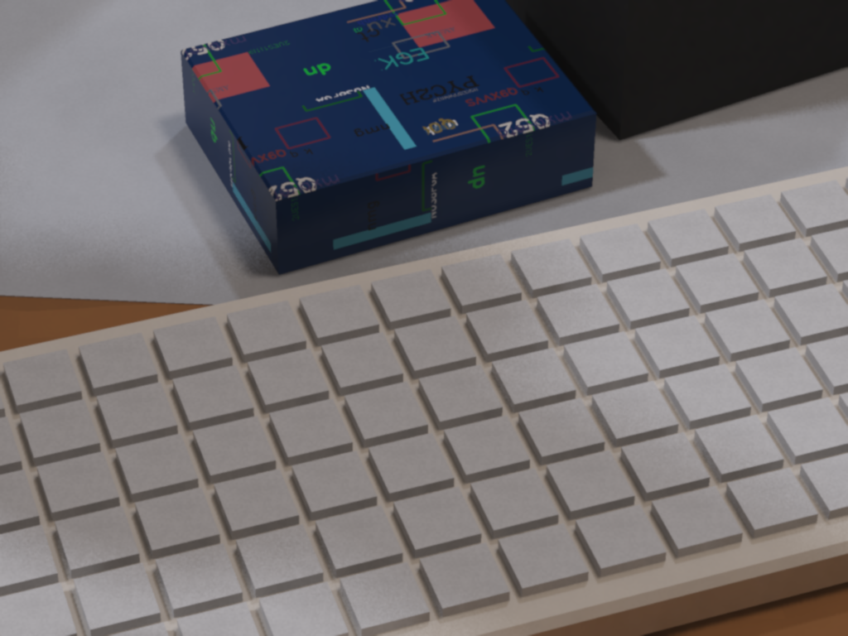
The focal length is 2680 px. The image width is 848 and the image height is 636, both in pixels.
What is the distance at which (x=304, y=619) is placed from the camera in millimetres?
596

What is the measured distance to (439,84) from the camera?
2.388 ft

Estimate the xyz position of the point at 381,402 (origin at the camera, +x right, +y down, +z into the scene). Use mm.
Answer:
(-10, 20, 648)

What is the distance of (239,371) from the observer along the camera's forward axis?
0.66 metres

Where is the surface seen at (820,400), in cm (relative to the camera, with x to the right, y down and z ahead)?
(9.6, 2.0, 64.9)

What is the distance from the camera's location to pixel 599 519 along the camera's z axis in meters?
0.62

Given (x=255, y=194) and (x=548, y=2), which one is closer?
(x=255, y=194)

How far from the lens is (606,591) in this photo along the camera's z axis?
60.6cm

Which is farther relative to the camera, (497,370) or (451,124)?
(451,124)

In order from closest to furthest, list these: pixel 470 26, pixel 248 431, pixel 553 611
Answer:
1. pixel 553 611
2. pixel 248 431
3. pixel 470 26

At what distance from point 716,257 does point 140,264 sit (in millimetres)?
152

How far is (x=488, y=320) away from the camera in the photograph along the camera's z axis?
671 mm

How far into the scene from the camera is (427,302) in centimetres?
67.6

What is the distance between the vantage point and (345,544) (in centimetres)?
61.3

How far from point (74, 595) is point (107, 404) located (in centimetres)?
5.9

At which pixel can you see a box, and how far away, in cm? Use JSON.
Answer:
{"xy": [384, 124], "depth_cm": 71.4}

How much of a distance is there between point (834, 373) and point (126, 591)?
182mm
